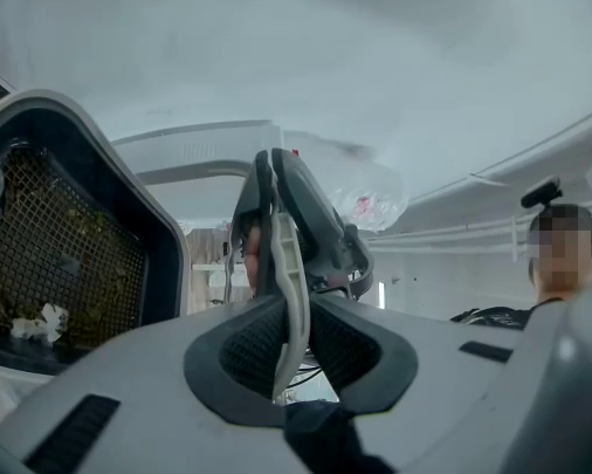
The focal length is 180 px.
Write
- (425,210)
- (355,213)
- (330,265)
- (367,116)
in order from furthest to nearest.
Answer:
(425,210) → (355,213) → (367,116) → (330,265)

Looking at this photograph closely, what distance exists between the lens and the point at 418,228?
7.436 feet

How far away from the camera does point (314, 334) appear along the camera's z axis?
10.4 cm

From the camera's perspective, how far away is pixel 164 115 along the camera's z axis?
34.7cm

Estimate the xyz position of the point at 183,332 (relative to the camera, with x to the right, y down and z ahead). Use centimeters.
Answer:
(-4.8, 4.3, 6.5)

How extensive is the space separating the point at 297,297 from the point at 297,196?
0.208 ft

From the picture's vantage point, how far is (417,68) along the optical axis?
235 millimetres

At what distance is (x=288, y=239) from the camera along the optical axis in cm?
11.4

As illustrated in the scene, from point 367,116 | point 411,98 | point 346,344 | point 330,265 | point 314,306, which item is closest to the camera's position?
point 346,344

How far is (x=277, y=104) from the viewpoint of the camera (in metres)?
0.38

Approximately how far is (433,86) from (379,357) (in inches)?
21.59

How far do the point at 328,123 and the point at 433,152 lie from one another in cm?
53.5

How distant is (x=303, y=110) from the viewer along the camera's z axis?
40.3 cm

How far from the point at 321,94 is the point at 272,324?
469 mm

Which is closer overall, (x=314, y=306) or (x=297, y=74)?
(x=314, y=306)

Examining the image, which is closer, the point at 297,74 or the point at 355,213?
the point at 297,74

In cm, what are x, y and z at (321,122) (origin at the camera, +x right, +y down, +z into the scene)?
(7.8, -33.7, 45.5)

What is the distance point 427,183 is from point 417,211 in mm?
1492

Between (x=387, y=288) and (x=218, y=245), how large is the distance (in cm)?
324.0

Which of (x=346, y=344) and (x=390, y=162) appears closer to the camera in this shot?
(x=346, y=344)

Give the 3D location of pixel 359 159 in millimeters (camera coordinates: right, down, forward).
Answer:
(230, -271, 573)

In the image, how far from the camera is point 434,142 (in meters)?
0.54

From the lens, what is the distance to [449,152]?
604 mm
